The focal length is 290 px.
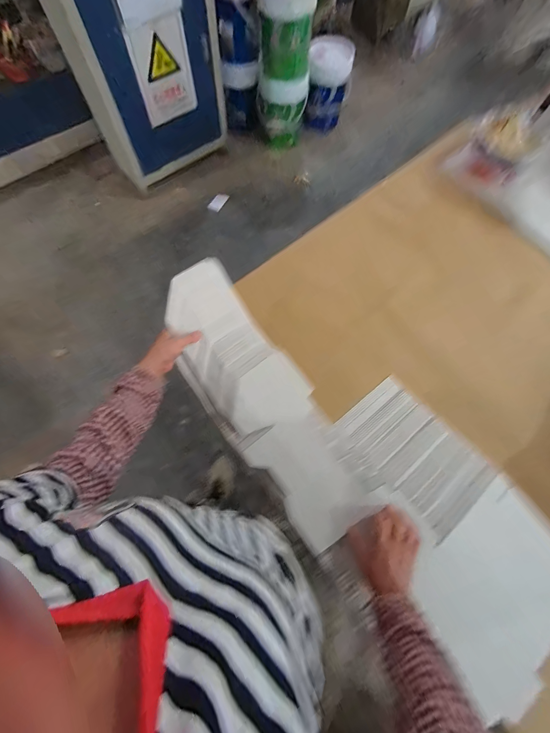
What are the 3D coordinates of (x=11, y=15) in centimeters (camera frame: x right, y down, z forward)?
(-148.9, -198.4, 159.1)

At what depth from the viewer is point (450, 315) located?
0.765 meters

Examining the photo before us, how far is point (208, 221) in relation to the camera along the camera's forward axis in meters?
1.897

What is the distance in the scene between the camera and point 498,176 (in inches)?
35.43

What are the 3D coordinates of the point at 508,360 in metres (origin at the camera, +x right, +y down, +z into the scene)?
(0.565, -0.016, 0.718)

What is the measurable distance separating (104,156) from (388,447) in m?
2.723

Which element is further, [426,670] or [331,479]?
[331,479]

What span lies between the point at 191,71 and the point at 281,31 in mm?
574

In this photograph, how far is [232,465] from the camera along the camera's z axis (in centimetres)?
129.6

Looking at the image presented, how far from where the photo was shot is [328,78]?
187.7 cm

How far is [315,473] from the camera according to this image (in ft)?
1.850

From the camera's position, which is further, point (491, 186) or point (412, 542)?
point (491, 186)

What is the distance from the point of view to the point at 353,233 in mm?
755

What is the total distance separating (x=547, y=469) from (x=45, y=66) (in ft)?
10.055

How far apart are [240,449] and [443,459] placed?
41.7 cm

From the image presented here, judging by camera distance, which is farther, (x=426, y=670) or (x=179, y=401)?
(x=179, y=401)

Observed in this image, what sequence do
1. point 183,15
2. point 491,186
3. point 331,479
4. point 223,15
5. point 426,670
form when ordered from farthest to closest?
point 223,15, point 183,15, point 491,186, point 331,479, point 426,670

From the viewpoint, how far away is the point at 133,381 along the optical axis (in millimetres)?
500

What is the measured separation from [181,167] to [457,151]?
175.0 cm

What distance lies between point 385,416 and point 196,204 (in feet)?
6.582

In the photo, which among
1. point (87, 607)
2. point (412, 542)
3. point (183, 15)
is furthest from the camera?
point (183, 15)

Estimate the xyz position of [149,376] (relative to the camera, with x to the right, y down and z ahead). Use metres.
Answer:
(-0.223, 0.017, 0.516)

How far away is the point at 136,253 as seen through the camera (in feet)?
6.008
